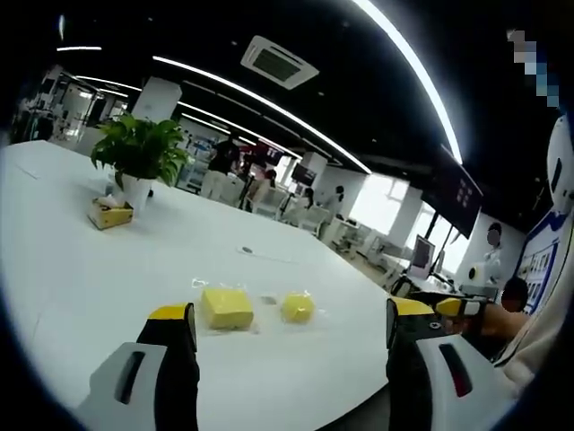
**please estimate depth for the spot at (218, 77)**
Around 305.1 centimeters.

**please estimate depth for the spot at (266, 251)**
Around 76.4 centimeters.

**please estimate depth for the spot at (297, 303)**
Around 42.0 centimeters.

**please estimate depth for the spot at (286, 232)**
Around 122.7 centimeters.

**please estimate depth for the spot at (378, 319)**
Around 54.7 centimeters.

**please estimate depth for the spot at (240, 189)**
Around 337.5 centimeters.

